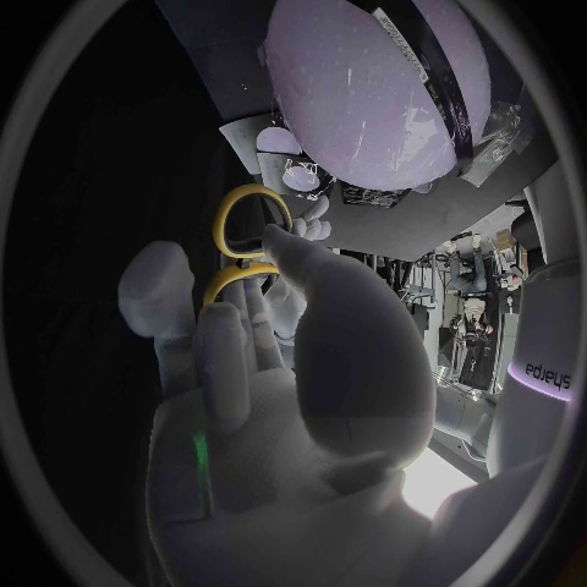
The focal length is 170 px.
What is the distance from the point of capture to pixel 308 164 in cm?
29.9

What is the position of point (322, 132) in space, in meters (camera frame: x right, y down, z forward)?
(0.021, -0.082, 0.086)

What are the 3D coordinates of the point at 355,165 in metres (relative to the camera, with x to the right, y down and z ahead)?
(0.046, -0.070, 0.095)

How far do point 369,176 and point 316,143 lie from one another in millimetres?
43

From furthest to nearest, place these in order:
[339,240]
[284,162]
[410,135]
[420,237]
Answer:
[339,240] → [420,237] → [284,162] → [410,135]

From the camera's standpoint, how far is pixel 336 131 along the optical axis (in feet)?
0.257

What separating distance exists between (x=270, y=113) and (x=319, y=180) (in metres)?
0.167

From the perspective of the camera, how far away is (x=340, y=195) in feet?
1.216

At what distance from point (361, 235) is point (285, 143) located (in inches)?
15.18

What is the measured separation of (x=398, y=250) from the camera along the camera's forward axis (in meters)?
0.550

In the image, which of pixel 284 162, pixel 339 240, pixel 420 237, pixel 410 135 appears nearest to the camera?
pixel 410 135

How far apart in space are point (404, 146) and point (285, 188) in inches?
14.40

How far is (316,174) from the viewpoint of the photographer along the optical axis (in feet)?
1.051

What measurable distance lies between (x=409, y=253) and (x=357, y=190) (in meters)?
0.393

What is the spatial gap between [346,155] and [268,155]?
0.860 ft

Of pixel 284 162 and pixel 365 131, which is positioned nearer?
pixel 365 131

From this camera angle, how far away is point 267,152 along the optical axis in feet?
0.930

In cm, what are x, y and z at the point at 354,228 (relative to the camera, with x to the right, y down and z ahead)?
(21.5, -17.2, 50.3)

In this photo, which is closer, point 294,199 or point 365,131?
point 365,131

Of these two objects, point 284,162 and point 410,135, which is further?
point 284,162

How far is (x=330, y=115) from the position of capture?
0.072 meters

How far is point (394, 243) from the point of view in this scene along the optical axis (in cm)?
52.2

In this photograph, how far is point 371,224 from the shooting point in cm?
45.7
